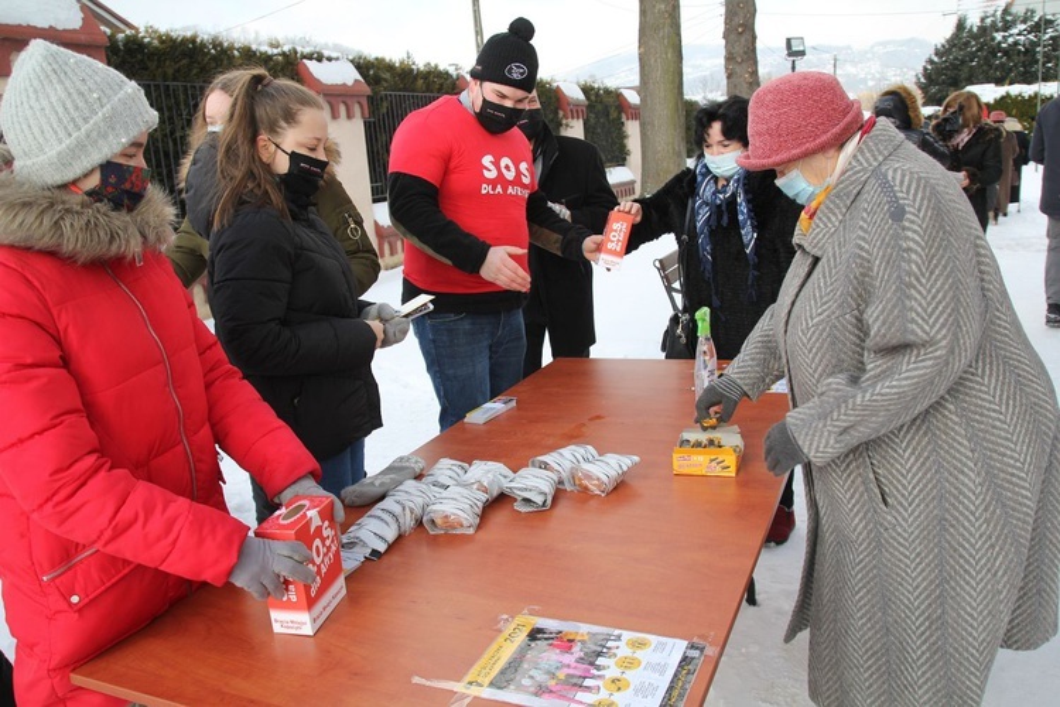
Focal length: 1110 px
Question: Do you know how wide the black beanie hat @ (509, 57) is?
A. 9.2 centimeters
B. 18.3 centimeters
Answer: B

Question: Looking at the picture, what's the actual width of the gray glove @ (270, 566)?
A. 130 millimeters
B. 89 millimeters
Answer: B

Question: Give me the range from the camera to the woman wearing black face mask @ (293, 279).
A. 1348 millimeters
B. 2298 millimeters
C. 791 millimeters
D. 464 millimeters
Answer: B

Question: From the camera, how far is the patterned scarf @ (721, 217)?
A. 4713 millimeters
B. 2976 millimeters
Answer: B

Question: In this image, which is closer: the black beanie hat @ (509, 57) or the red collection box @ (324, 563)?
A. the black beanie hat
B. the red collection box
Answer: B

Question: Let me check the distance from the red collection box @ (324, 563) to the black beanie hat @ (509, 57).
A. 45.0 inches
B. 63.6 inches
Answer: B

